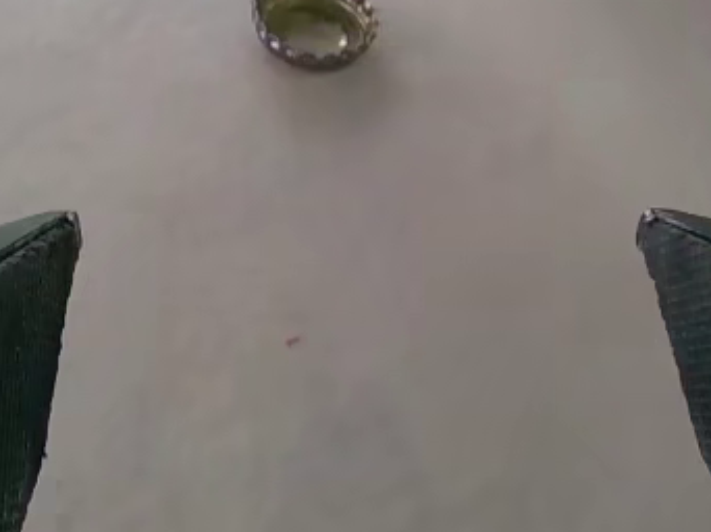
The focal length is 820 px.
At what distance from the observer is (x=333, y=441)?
0.452 ft

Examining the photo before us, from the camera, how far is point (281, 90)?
17.6 cm

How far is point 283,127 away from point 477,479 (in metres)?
0.079

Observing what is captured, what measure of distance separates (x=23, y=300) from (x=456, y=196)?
107 mm

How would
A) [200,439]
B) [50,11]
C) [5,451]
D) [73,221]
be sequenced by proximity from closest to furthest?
[5,451] → [73,221] → [200,439] → [50,11]

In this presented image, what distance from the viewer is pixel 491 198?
17.3cm

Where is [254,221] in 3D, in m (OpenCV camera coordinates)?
(-0.019, -0.009, 0.157)

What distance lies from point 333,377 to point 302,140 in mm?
53

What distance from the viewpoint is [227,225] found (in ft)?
0.508

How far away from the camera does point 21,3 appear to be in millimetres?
172

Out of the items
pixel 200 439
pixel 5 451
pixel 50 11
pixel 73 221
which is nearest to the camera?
pixel 5 451

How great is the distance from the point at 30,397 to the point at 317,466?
63 millimetres

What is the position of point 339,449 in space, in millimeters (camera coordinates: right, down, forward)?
(-3, 30, 137)

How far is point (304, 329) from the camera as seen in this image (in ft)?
0.483

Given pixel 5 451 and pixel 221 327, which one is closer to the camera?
pixel 5 451

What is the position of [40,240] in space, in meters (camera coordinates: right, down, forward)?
(-0.035, -0.003, 0.089)

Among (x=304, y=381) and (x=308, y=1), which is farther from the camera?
(x=308, y=1)

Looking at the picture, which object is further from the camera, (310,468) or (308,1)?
(308,1)

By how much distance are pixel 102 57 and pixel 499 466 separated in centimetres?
11.3

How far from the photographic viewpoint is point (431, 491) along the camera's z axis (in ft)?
0.450

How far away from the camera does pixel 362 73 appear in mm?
185

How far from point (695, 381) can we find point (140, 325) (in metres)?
0.087

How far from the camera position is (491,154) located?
0.180 meters
